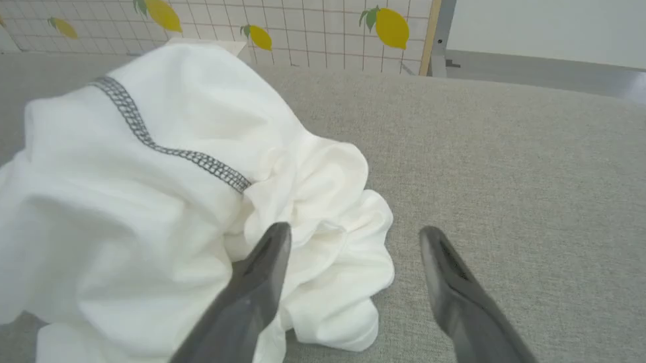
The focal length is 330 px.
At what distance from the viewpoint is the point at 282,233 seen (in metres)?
0.10

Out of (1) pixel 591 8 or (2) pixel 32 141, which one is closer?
(2) pixel 32 141

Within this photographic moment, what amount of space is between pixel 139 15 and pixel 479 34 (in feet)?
3.01

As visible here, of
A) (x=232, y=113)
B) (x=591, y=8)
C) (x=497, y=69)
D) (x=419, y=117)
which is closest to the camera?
(x=232, y=113)

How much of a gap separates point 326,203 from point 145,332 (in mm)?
106

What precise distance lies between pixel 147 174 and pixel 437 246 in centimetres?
11.7

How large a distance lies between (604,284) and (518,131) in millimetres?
145

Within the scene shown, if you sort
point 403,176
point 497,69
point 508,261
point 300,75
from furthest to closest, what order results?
point 497,69 → point 300,75 → point 403,176 → point 508,261

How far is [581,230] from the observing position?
0.21 meters

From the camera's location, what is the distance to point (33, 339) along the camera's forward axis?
0.18m

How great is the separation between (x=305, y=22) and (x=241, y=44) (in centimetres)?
18.8

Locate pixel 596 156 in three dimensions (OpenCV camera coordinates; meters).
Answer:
(0.233, -0.022, 0.261)

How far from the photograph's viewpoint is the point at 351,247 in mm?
183

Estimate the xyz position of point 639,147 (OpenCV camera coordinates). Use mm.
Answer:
(285, -31, 272)

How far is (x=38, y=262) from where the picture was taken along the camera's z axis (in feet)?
0.42

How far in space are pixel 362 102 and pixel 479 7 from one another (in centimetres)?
74.6

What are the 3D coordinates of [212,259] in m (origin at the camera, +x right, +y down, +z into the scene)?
(-0.051, 0.036, 0.152)

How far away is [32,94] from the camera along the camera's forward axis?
0.35m

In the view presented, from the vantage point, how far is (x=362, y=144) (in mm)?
272

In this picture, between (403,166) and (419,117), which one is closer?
(403,166)

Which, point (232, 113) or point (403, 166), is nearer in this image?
point (232, 113)

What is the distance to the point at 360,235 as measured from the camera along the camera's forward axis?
0.19 metres

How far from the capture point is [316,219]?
17.4 centimetres
